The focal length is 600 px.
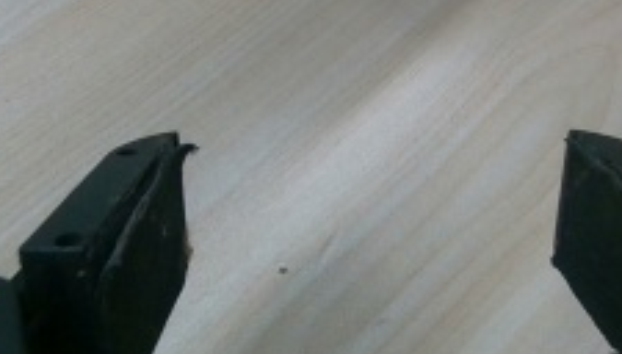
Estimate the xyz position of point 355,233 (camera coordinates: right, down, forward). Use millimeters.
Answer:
(11, 14, 155)

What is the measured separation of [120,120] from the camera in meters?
0.17

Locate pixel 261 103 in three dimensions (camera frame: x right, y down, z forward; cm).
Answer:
(-1.4, -2.1, 16.9)

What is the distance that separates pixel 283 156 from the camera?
0.535ft

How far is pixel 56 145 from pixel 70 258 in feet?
0.35

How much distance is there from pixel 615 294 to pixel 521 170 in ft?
0.27

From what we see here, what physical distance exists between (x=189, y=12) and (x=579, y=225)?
0.13 m

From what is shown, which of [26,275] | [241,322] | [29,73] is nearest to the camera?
[26,275]

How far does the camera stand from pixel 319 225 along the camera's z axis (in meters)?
0.16

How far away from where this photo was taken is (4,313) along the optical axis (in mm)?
65

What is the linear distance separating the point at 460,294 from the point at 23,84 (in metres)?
0.13

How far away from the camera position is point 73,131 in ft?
0.54

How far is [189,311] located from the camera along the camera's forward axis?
0.15 meters

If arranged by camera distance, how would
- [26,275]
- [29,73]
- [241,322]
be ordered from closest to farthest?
1. [26,275]
2. [241,322]
3. [29,73]

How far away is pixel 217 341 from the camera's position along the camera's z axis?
0.14m

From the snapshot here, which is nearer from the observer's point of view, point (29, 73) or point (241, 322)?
point (241, 322)

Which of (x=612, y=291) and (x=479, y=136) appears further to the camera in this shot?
(x=479, y=136)

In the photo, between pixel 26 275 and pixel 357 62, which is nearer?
pixel 26 275

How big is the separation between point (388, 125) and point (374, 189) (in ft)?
0.06

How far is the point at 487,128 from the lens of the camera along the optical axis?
0.547ft

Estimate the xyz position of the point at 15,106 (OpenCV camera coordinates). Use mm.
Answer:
(-83, -20, 169)

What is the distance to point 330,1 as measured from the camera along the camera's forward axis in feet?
0.60

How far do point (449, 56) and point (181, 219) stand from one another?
0.11 metres
